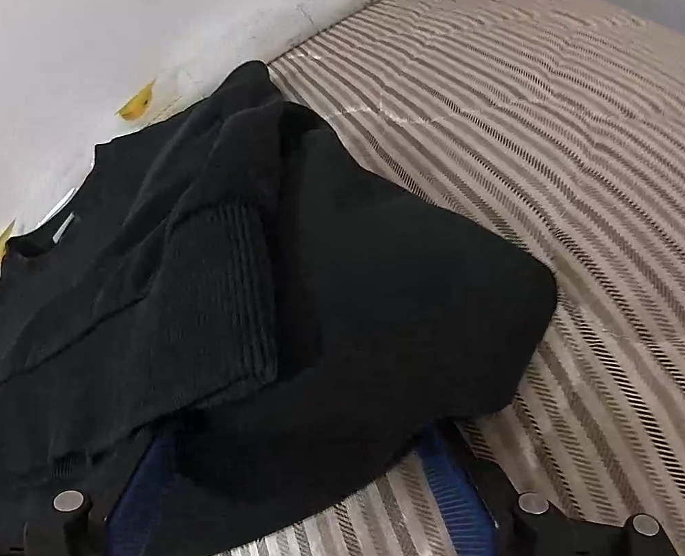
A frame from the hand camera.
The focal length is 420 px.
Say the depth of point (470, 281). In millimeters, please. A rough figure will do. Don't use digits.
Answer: One hundred twenty-six millimetres
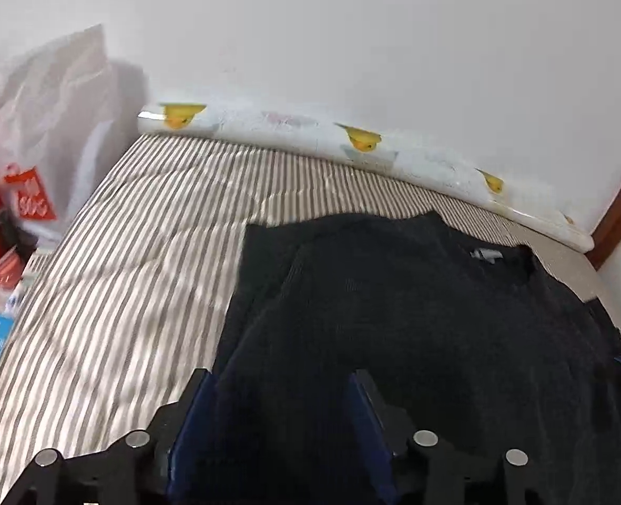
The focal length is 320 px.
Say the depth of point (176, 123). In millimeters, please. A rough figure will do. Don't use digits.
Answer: Three hundred seventy-three millimetres
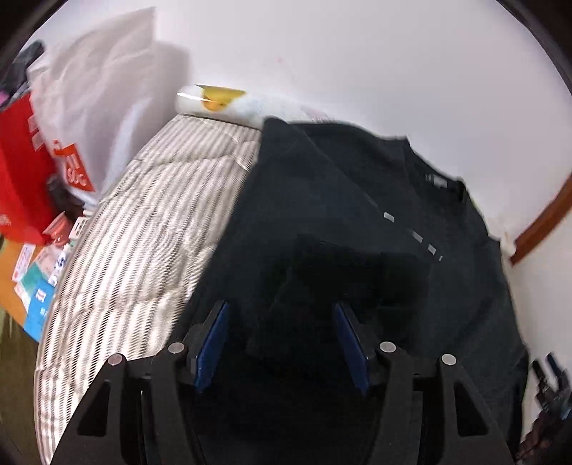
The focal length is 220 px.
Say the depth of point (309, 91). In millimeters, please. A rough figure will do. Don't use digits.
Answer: Two hundred fifty-three millimetres
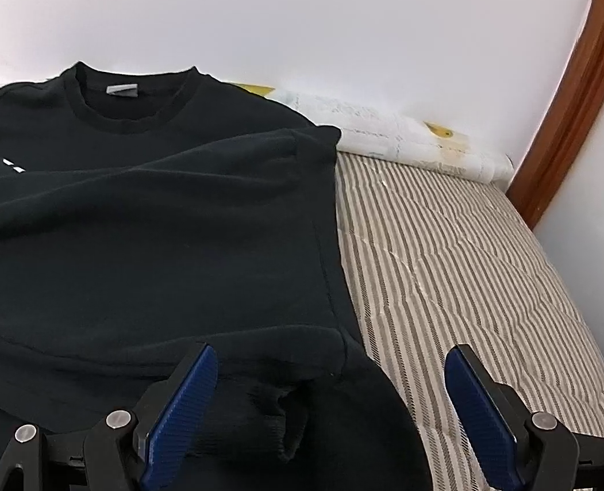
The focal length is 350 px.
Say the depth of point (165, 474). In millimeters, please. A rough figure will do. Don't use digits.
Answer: Sixty-four millimetres
